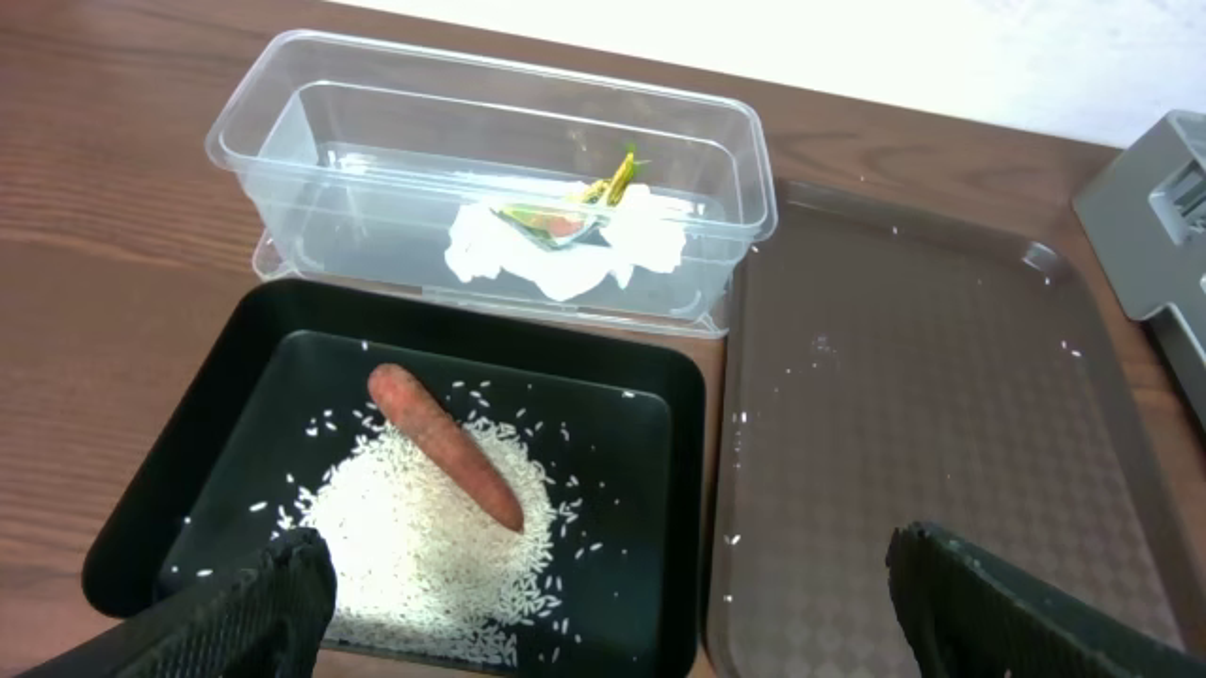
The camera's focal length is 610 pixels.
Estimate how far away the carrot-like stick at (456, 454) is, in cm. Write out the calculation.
True span ≈ 12.0 cm
Edges: (373, 371), (523, 521)
Apparent span = √((523 − 373)² + (521 − 371)²) = 212 px
Depth = focal length × true span / apparent span = 610 × 12.0 / 212 = 34.5 cm
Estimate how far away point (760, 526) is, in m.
0.357
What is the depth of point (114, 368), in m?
0.356
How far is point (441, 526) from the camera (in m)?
0.325
